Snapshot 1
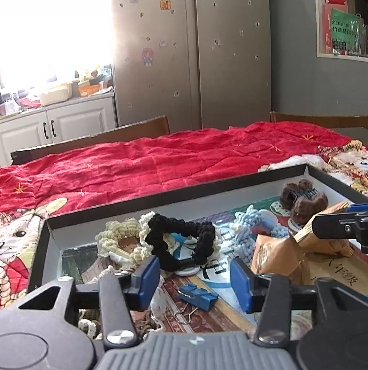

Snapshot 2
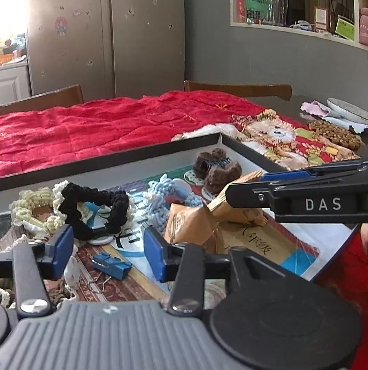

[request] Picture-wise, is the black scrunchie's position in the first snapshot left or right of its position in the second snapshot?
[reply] Right
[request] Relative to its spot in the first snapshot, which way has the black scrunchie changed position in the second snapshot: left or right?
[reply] Left
